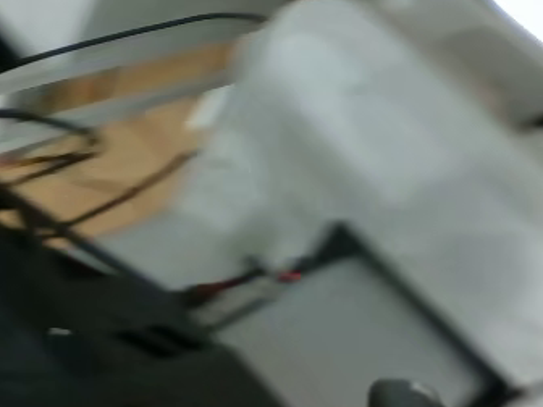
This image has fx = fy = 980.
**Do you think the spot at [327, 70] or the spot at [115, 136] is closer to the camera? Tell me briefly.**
The spot at [327, 70], it seems.

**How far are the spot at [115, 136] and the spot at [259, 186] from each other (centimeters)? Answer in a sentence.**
I get 54.9 centimetres.

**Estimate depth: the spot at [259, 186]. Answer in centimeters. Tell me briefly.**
Roughly 82.7 centimetres from the viewpoint.

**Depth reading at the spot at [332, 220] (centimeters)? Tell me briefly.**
77.8 centimetres, roughly.

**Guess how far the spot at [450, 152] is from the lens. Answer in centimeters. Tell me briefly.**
Estimated at 69.9 centimetres.

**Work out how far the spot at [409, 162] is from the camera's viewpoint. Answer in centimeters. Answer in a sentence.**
I'd estimate 72.1 centimetres.

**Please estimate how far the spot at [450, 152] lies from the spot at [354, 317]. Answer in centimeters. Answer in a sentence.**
My estimate is 13.3 centimetres.

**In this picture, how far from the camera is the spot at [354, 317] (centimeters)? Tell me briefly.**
Close to 69.3 centimetres.

